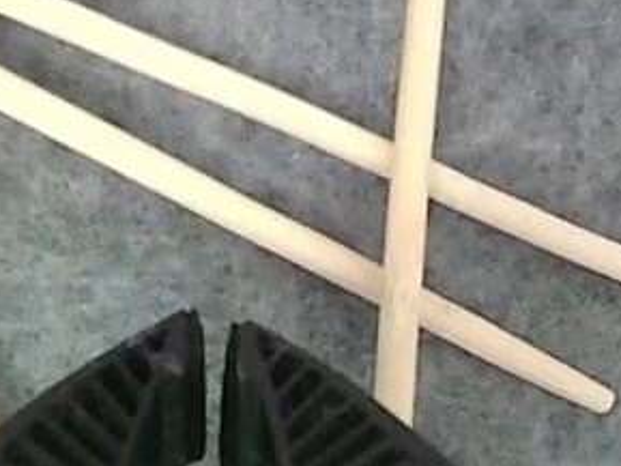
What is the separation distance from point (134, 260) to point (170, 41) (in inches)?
1.36

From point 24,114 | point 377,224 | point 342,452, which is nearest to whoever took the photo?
point 342,452

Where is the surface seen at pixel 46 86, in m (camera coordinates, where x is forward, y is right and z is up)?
(0.145, -0.040, 0.022)

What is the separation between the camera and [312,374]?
120 millimetres

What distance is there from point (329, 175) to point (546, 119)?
38 mm

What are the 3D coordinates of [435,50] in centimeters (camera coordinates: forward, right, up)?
(15.3, 2.0, 2.9)

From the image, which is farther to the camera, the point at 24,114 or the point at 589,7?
the point at 589,7

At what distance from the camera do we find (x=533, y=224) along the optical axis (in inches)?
6.17

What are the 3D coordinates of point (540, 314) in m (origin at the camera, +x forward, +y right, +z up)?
(0.161, 0.038, -0.013)

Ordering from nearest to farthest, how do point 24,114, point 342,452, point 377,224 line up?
point 342,452, point 24,114, point 377,224

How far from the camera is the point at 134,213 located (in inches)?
5.78

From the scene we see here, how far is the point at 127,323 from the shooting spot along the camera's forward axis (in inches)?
5.77

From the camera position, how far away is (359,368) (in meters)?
0.154

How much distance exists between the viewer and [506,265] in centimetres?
16.0

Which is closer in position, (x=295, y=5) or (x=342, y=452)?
(x=342, y=452)

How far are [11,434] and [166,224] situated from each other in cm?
5.2

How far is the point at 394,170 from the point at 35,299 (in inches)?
2.28

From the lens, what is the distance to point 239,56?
15.2 cm

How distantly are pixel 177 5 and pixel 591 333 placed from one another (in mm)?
86

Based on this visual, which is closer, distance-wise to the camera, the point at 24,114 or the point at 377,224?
the point at 24,114

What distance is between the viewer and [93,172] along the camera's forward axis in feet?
0.478

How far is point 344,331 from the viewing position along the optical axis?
15.4cm
